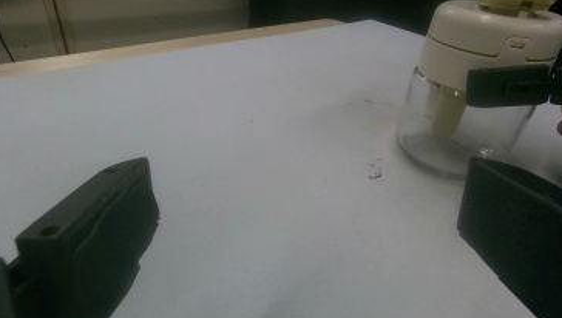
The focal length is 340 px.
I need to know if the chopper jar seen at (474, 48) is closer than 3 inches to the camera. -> no
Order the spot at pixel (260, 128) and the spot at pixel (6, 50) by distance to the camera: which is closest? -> the spot at pixel (260, 128)
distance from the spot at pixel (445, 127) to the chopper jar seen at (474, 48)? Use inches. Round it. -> approximately 2 inches
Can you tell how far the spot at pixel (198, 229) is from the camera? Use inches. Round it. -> approximately 8 inches
